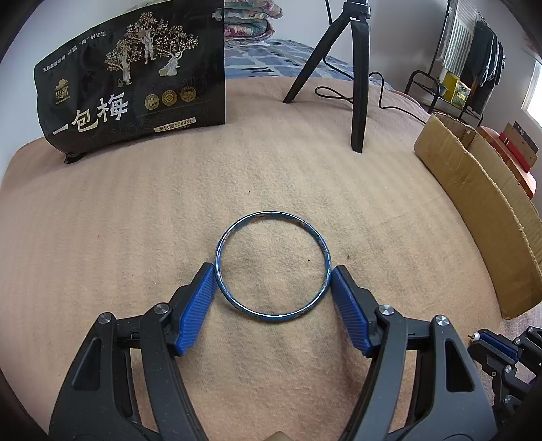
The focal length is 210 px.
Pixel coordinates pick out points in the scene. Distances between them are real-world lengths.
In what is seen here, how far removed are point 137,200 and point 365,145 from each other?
238 mm

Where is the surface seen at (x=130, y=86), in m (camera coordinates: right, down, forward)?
(-0.141, -0.127, 0.142)

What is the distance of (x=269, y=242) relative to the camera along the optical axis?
130mm

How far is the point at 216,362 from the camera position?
8.4cm

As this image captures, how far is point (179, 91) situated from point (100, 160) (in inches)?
4.53

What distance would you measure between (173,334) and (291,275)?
0.07m

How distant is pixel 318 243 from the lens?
0.432 feet

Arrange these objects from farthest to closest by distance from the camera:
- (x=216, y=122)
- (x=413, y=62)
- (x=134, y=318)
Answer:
1. (x=413, y=62)
2. (x=216, y=122)
3. (x=134, y=318)

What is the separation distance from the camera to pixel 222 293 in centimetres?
10.5

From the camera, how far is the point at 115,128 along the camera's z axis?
164mm

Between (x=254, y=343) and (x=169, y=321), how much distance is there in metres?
0.05

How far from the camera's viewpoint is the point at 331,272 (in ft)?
0.38

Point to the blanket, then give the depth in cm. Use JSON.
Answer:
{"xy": [135, 220], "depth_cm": 12.8}

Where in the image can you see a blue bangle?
[272, 264]

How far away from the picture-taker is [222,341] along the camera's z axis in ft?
0.30

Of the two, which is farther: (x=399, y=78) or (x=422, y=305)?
(x=399, y=78)

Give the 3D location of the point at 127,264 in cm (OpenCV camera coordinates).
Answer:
(-9.3, 3.2, 10.8)

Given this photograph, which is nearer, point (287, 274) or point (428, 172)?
point (287, 274)

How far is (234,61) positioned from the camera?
1.564ft
